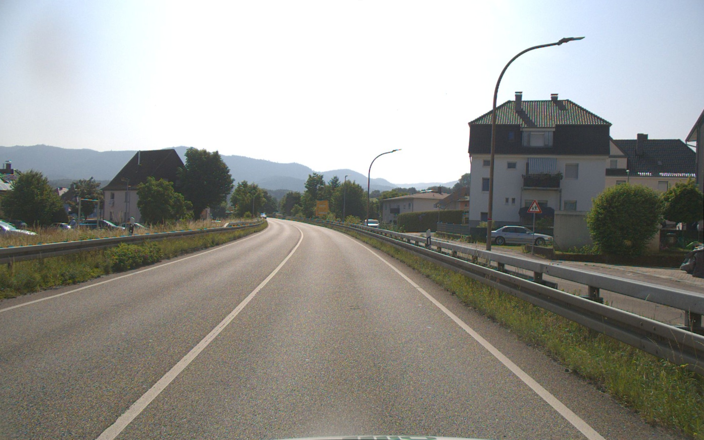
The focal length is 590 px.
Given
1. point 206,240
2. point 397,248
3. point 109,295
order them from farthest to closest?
point 206,240 → point 397,248 → point 109,295

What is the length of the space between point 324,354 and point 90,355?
104 inches

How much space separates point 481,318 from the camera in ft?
30.7

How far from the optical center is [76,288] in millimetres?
12806

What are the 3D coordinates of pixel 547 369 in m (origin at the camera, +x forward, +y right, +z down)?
(6.13, 1.96, 1.51)

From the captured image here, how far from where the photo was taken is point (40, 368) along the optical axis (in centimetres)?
609

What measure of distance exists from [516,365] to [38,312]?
7.63 meters

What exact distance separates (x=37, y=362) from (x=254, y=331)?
105 inches

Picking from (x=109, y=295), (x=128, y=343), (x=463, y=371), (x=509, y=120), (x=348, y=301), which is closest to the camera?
(x=463, y=371)

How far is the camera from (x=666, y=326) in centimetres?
514

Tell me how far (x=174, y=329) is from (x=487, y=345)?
4243 mm

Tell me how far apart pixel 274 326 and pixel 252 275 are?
7602 millimetres

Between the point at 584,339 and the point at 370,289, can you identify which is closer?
the point at 584,339

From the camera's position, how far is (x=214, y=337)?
25.0ft

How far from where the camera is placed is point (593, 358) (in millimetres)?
5921

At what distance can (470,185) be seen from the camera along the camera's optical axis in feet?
185

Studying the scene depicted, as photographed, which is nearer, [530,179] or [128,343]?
[128,343]

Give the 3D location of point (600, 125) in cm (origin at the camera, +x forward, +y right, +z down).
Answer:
(5404, 2214, -791)

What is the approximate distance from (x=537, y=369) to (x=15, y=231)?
3139cm

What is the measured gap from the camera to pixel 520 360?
6552 millimetres

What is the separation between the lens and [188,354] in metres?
6.61

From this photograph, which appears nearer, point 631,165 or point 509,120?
point 509,120

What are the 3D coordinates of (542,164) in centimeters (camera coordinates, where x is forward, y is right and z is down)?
(5393, 1681, -451)
